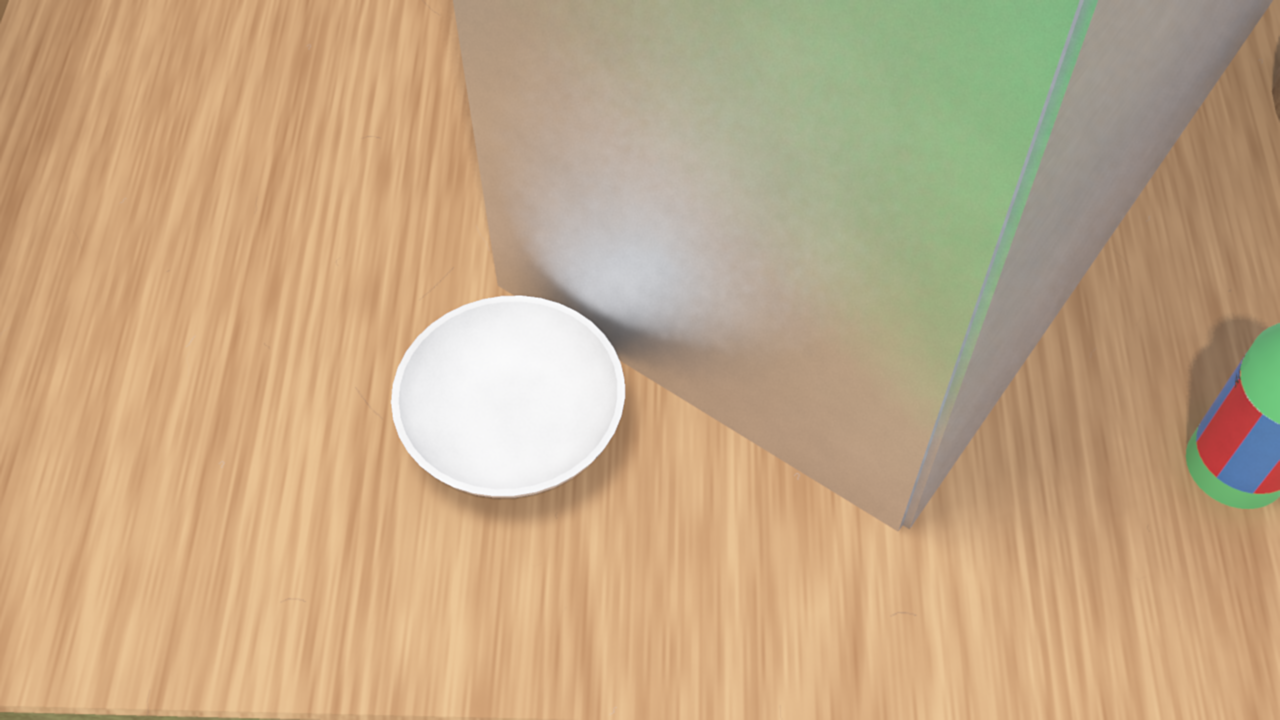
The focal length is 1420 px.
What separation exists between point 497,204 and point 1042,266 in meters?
0.239

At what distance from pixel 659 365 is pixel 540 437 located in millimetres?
64

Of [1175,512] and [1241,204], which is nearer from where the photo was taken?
[1175,512]

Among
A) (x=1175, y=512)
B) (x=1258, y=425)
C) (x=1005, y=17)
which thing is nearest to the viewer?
(x=1005, y=17)

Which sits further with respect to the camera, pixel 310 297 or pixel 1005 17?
pixel 310 297

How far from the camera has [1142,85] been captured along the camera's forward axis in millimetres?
518

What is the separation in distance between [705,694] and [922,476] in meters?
0.127

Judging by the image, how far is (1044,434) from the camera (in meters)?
0.650

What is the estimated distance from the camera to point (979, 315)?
48.5 cm

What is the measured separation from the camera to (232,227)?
0.717 metres

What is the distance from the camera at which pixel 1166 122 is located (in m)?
0.654

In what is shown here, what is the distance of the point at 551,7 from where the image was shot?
1.649 feet

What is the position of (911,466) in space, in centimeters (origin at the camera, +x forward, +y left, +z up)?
(57.7, -11.1, -4.3)

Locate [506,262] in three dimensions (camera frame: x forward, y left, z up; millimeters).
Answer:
(672, 63, 46)

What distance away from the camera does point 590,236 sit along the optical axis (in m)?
0.604

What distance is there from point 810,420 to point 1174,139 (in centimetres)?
27.8

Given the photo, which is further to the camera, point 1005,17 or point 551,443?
point 551,443

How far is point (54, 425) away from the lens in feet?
2.152

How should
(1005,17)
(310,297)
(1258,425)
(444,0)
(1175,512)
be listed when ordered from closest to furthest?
(1005,17), (1258,425), (1175,512), (310,297), (444,0)

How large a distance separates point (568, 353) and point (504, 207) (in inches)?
3.00

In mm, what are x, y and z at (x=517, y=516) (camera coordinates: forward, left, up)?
(630, 54, -69)

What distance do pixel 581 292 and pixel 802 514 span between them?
14.1cm

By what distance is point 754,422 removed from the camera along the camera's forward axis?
2.080 feet
